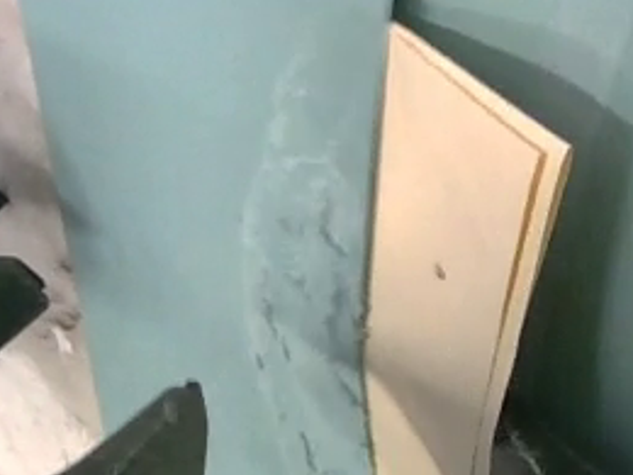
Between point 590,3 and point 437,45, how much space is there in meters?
0.023

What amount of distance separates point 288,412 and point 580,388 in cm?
6.8

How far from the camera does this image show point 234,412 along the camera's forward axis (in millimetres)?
193

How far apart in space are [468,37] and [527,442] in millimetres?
52

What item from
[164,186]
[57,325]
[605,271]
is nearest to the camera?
[605,271]

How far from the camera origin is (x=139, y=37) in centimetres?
16.9

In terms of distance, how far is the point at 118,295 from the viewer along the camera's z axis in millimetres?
210

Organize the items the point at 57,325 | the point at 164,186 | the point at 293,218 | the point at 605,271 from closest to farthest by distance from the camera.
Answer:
1. the point at 605,271
2. the point at 293,218
3. the point at 164,186
4. the point at 57,325

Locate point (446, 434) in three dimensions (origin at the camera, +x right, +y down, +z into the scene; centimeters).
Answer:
(2.0, 3.0, 14.5)

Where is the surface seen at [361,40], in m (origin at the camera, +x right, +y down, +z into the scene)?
(0.006, -0.027, 0.134)

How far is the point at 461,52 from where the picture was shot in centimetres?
12.4

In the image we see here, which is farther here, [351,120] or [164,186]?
[164,186]

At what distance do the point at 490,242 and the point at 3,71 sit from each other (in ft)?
0.417

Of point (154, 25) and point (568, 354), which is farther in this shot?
point (154, 25)

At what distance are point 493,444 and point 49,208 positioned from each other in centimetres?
12.3

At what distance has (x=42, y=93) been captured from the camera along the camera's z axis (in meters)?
0.198

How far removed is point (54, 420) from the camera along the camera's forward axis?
0.255 meters

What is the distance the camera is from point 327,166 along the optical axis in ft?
0.483

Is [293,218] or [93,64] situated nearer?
[293,218]

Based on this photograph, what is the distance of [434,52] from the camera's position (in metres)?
0.123

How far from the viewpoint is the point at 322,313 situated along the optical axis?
0.528 feet

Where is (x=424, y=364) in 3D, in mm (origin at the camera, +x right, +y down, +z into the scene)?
(16, 19, 141)

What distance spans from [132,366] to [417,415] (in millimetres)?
88
